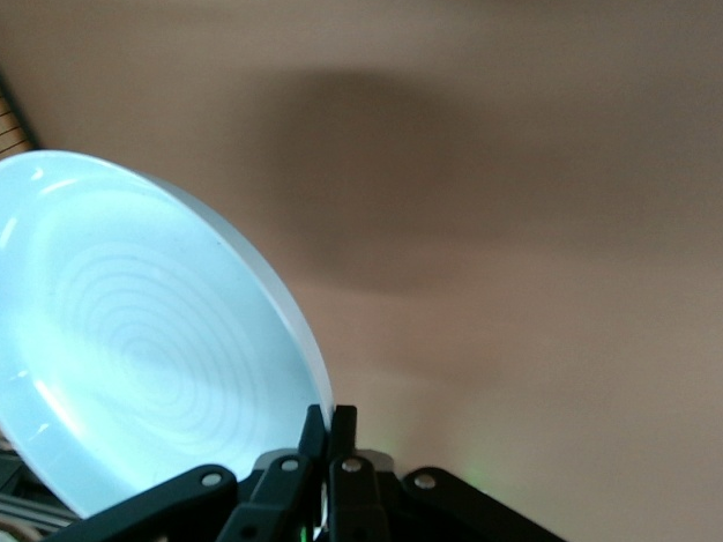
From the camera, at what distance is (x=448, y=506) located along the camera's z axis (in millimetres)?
100

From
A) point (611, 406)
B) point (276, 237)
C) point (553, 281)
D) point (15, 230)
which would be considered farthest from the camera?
point (611, 406)

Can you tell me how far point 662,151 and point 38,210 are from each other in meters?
0.342

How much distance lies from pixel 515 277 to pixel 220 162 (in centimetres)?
26.8

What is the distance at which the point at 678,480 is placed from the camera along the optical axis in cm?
49.1

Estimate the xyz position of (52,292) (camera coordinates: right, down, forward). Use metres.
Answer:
(-0.127, 0.009, 0.183)

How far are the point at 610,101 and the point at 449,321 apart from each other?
227 mm

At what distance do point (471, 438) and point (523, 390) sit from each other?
0.115 m

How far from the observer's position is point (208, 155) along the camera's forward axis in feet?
1.231

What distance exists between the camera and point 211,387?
6.97 inches

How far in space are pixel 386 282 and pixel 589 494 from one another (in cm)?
39.6

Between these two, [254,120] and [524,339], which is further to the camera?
[524,339]

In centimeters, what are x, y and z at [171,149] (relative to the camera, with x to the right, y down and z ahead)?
(-16.2, -10.4, 38.1)

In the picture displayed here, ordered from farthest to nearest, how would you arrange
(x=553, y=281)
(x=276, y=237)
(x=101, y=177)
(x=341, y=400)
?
(x=341, y=400) → (x=276, y=237) → (x=553, y=281) → (x=101, y=177)

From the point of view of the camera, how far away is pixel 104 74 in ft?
1.153

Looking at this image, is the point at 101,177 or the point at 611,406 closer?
the point at 101,177

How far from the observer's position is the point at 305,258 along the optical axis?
42.0 centimetres

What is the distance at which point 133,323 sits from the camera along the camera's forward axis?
176 millimetres

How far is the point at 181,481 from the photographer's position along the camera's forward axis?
0.111 meters

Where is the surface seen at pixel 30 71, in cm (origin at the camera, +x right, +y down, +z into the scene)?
(-27.3, -16.5, 36.7)

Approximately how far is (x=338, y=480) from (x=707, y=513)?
0.619m

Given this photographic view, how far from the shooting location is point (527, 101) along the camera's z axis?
11.35 inches

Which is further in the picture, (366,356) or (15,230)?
(366,356)
